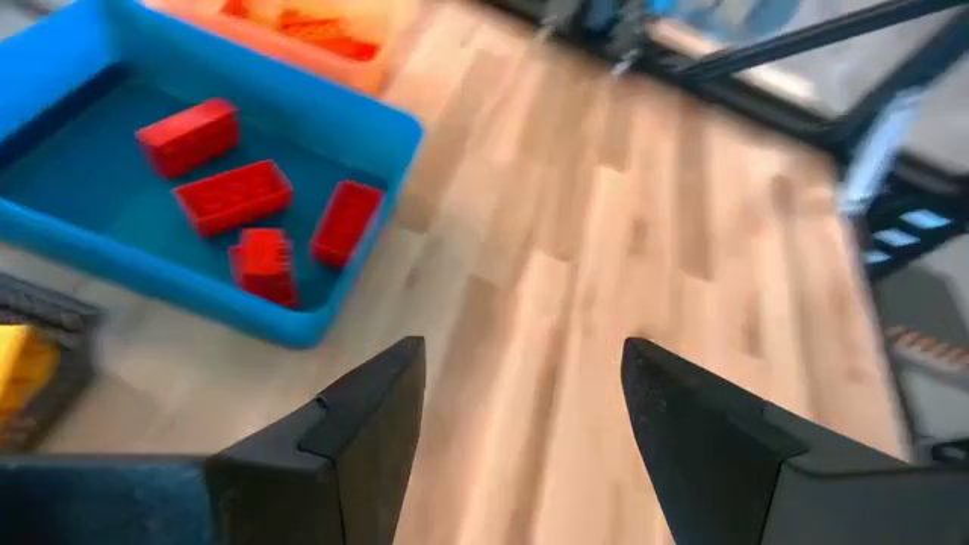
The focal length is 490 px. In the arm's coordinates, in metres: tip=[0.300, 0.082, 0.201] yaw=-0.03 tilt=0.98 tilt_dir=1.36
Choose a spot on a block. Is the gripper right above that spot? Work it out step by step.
Block: at (183, 141)
Going straight down, the gripper lands at: (407, 516)
Offset right in the image ≈ -0.186 m
Offset up in the image ≈ 0.227 m
Image right, in the arm's axes = (cos(yaw), sin(yaw)) = (cos(-0.03), sin(-0.03)) = (1.000, -0.030)
Image up, in the arm's axes = (-sin(yaw), cos(yaw)) = (0.030, 1.000)
Move = offset right × image right + offset up × image up = -0.186 × (1.000, -0.030) + 0.227 × (0.030, 1.000) = (-0.179, 0.233) m
Goal = tip + move = (0.300, 0.082) + (-0.179, 0.233) = (0.121, 0.315) m
Distance to move = √((-0.179)² + 0.233²) = 0.294 m
Lined up (within 0.02 m)? 0.294 ≥ 0.02, so no
